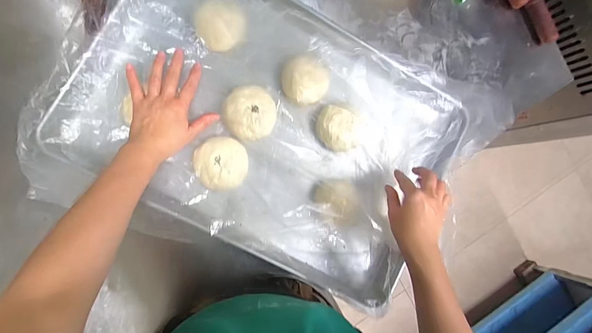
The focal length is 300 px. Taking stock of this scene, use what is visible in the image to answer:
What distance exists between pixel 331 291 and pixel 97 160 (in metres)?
0.406

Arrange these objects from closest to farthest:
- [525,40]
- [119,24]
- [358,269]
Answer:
[119,24] → [358,269] → [525,40]

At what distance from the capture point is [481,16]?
0.645 m

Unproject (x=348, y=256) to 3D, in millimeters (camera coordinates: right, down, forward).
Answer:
(95, 163, 552)

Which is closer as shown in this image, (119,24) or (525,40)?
(119,24)

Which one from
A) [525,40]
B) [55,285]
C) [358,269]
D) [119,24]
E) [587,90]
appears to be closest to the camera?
[55,285]

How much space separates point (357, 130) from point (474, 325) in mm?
1687

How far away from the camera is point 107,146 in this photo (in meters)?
0.459

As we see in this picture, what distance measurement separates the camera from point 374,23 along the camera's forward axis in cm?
58.3

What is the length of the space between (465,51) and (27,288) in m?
0.761

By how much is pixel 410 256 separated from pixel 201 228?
31.0cm

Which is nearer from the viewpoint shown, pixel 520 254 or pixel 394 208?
pixel 394 208

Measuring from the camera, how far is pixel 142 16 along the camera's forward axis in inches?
18.00

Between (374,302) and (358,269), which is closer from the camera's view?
(374,302)

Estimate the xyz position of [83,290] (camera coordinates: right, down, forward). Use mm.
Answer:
(-211, 123, 301)

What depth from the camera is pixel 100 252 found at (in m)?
0.330

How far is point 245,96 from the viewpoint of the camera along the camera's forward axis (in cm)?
49.7

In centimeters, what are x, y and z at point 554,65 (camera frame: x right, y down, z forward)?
(58.1, -22.7, 68.2)

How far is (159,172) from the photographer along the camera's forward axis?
470 millimetres

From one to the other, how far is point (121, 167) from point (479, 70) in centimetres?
66.6

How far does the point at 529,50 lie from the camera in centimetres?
65.4

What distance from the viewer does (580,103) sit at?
787mm

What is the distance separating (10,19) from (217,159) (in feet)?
1.245
